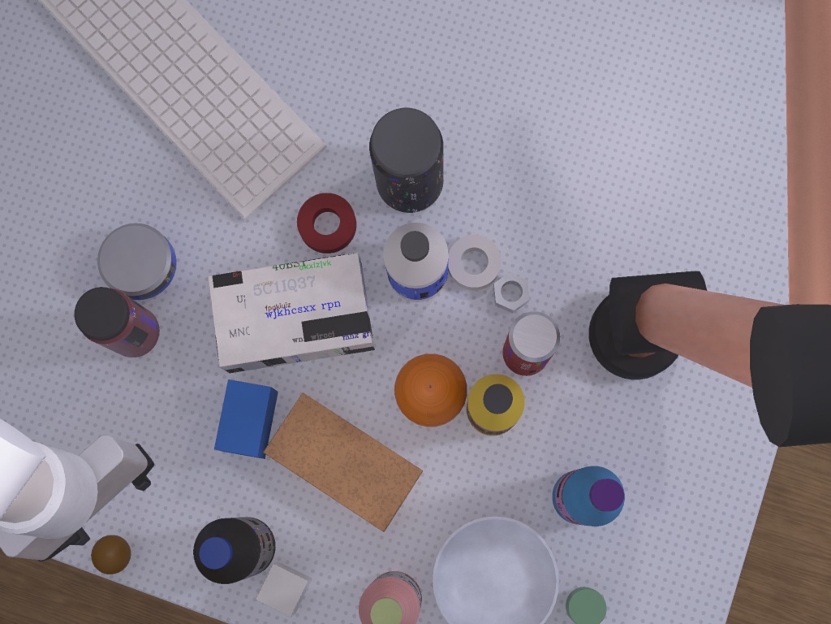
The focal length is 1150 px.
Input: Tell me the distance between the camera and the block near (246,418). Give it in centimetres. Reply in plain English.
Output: Measured from the camera, the block near (246,418) is 125 centimetres away.
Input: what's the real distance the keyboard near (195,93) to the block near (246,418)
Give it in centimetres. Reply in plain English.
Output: Straight-line distance, the keyboard near (195,93) to the block near (246,418): 40 centimetres.
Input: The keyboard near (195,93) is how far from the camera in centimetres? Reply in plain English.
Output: The camera's distance to the keyboard near (195,93) comes out to 136 centimetres.
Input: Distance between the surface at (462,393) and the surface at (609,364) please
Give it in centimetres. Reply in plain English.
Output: A string stretched from the surface at (462,393) to the surface at (609,364) would measure 17 centimetres.
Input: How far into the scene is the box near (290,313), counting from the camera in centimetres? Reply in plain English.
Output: Looking through the camera, the box near (290,313) is about 127 centimetres away.
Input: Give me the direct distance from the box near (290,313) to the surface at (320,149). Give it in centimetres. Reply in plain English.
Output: The distance of the box near (290,313) from the surface at (320,149) is about 21 centimetres.
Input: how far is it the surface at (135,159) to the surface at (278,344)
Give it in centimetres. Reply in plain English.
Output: The direct distance between the surface at (135,159) and the surface at (278,344) works out to 30 centimetres.
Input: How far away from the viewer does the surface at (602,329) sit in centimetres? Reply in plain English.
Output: Seen from the camera, the surface at (602,329) lies at a depth of 128 centimetres.
